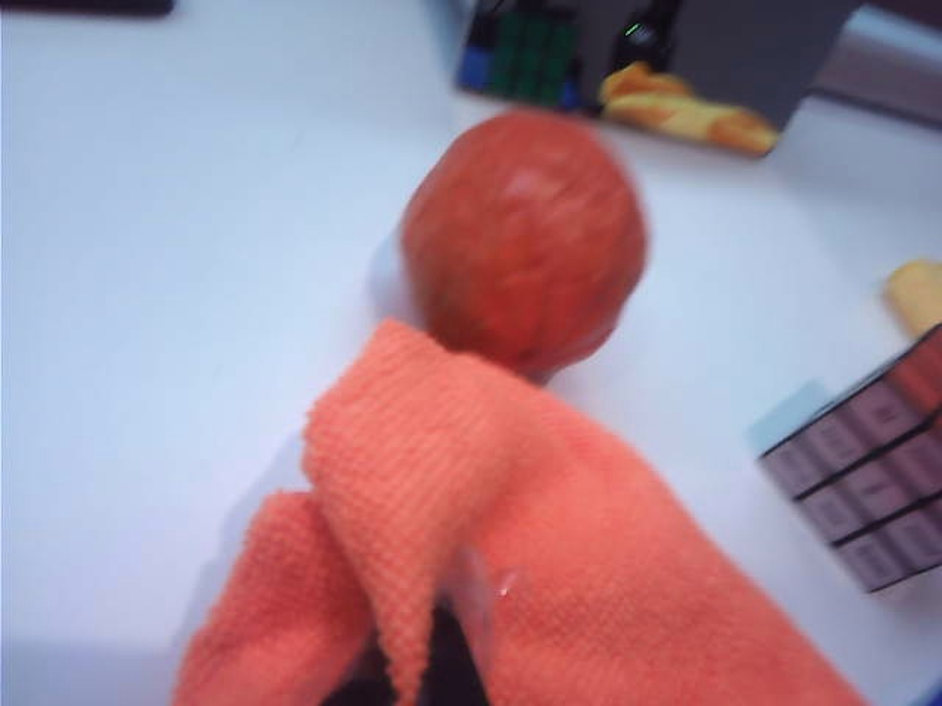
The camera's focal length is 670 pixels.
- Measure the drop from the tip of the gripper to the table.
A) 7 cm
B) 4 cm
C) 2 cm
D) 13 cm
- A
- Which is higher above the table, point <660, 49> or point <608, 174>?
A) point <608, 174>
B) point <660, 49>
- A
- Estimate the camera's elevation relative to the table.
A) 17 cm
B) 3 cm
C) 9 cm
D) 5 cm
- A
